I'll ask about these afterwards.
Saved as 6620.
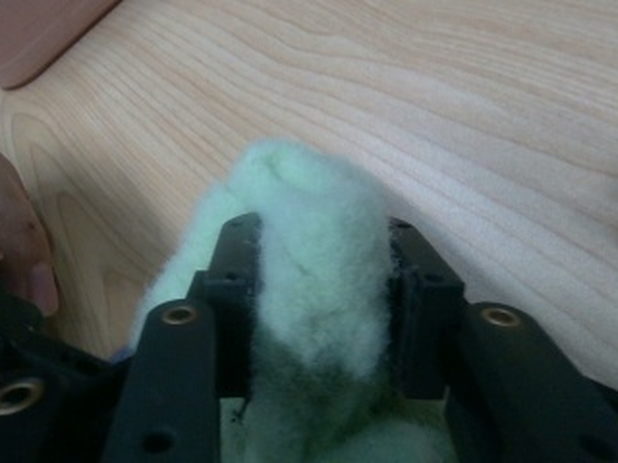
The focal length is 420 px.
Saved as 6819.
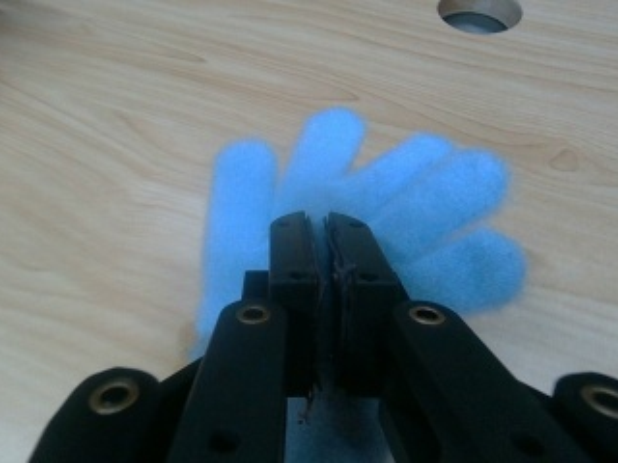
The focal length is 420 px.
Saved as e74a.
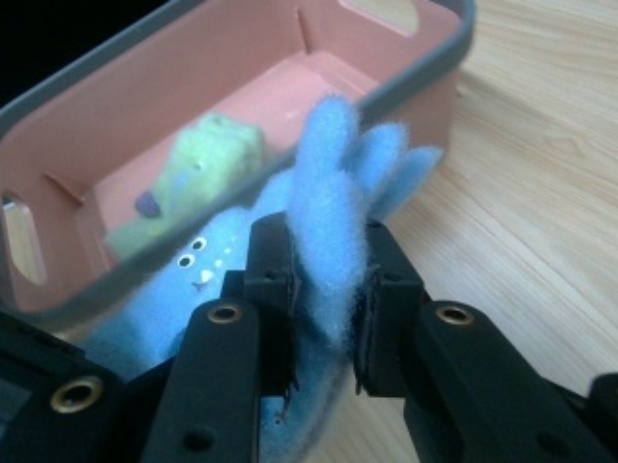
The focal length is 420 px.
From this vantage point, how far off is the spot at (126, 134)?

It's 12.6in away.

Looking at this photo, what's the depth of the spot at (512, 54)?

Somewhere near 12.0in.

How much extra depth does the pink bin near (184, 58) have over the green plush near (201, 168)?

The pink bin near (184, 58) is farther by 3.0in.

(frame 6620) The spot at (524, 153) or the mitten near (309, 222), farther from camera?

Probably the spot at (524, 153).

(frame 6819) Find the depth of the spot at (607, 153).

About 8.2in from the camera.

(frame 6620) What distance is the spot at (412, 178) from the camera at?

Its depth is about 5.2in.

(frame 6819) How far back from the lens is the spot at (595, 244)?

I'd say 7.2in.

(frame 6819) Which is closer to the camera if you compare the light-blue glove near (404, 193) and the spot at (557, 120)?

It looks like the light-blue glove near (404, 193) is nearer.

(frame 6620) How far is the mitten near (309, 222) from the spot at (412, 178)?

Roughly 2.4in.

